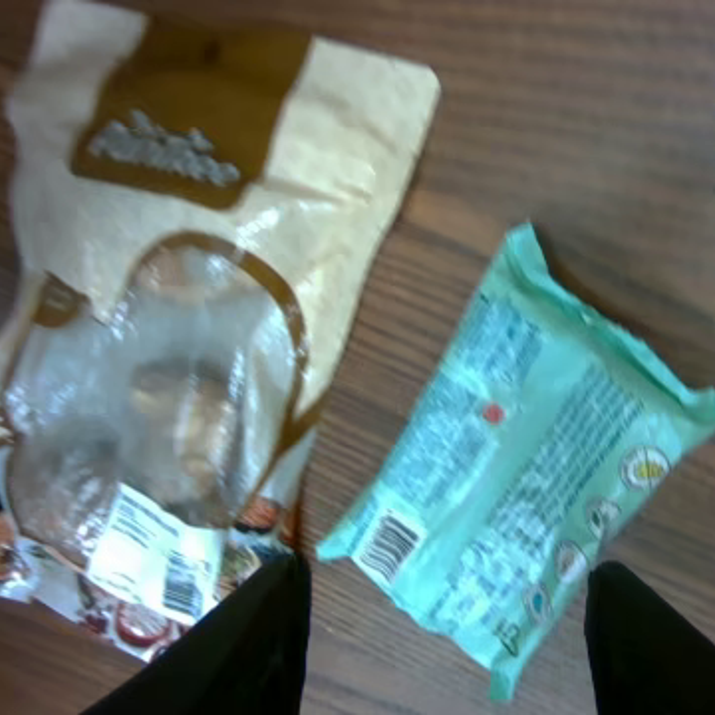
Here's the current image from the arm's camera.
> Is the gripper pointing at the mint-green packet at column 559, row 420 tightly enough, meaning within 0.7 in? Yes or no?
no
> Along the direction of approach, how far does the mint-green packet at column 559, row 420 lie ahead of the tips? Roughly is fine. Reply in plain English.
The axial distance from the jaws to the mint-green packet at column 559, row 420 is 8 cm.
